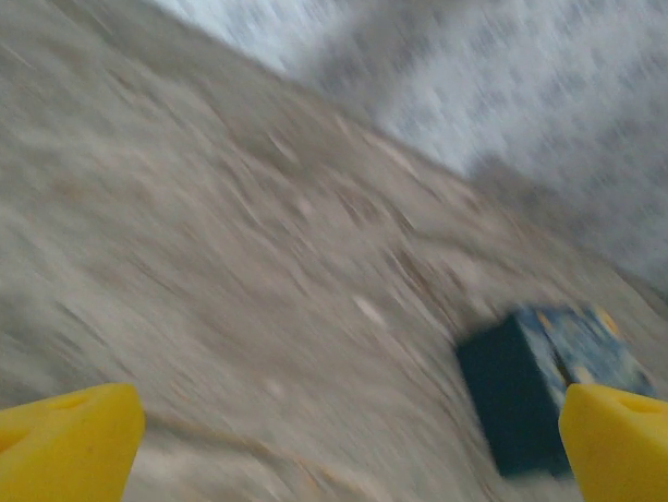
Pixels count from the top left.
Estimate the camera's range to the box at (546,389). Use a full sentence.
In this image, the depth of the box at (546,389) is roughly 315 mm.
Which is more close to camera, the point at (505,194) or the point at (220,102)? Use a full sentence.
Of the point at (505,194) and the point at (220,102), nearest the camera position is the point at (220,102).
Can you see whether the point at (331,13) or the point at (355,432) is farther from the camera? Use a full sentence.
Given the point at (331,13) and the point at (355,432), the farther one from the lens is the point at (331,13).
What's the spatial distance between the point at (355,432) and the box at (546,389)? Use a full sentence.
Measured in 3D, the distance from the point at (355,432) to the box at (546,389) is 147 mm.
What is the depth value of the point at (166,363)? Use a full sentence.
By my estimate, the point at (166,363) is 255 mm from the camera.
